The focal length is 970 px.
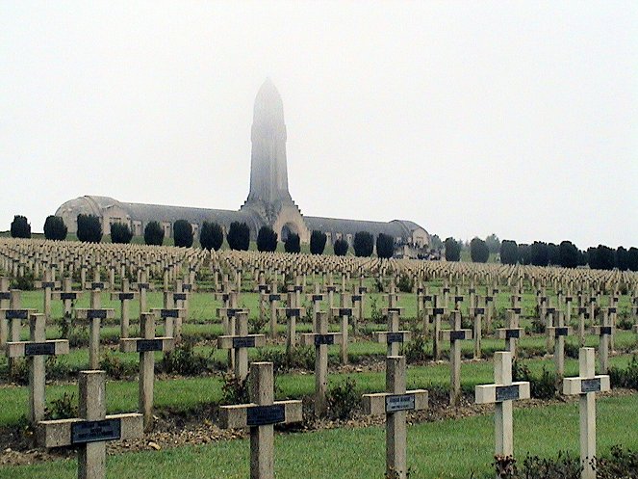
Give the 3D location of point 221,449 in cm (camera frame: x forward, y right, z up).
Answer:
(882, -89, -192)

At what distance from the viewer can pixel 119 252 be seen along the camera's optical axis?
39.3 m

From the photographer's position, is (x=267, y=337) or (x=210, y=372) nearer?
(x=210, y=372)

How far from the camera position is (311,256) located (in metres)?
48.8

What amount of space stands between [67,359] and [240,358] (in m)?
3.63

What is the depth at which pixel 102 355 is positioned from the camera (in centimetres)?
1340

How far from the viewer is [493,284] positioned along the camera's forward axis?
111 feet

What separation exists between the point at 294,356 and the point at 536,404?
11.5 feet

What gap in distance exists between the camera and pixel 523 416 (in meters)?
10.8

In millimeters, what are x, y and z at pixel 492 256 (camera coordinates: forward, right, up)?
(79562, 14280, -1428)

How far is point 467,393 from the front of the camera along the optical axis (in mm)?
12086

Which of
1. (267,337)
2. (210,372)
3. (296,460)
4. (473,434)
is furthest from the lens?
(267,337)

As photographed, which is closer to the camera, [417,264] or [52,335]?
[52,335]

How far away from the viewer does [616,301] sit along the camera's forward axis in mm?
22703

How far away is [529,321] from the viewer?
2212 centimetres

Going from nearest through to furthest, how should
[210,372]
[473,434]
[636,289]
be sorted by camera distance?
[473,434]
[210,372]
[636,289]

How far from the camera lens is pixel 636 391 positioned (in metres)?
13.3

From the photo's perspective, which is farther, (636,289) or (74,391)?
(636,289)

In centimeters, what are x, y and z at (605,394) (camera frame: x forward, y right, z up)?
(1288, 383, -207)

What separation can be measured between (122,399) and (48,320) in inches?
277

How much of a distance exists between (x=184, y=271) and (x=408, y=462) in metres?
25.0

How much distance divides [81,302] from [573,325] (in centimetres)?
1088

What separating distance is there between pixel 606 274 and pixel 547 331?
3081 cm
